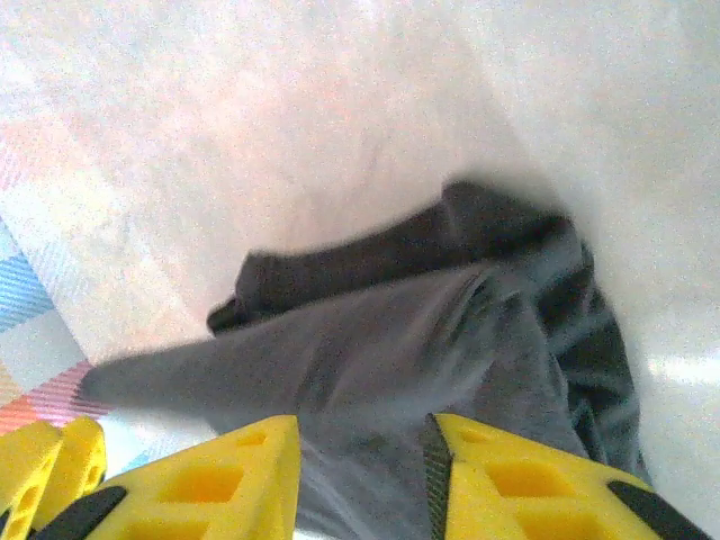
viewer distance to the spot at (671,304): 150 millimetres
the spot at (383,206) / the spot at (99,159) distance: 253 millimetres
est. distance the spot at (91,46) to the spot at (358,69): 206 millimetres
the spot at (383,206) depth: 202 millimetres
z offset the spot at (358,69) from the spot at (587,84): 43 millimetres
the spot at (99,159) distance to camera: 335 millimetres
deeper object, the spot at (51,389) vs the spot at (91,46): the spot at (51,389)
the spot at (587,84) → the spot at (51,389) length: 727 millimetres
